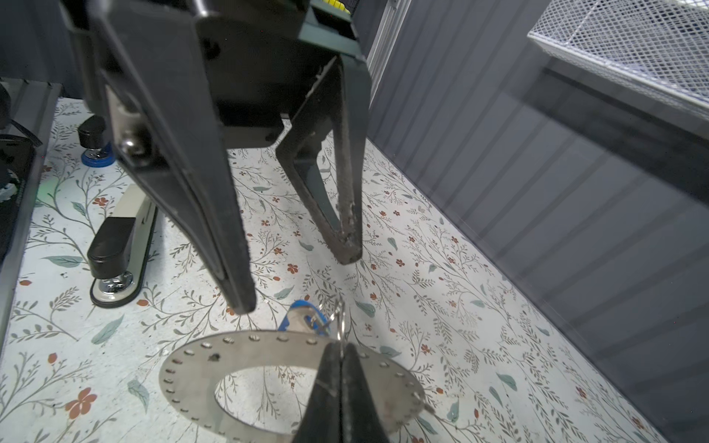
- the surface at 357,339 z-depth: 0.327 metres.
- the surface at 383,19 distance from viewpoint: 0.707 metres.
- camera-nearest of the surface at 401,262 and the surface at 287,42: The surface at 287,42.
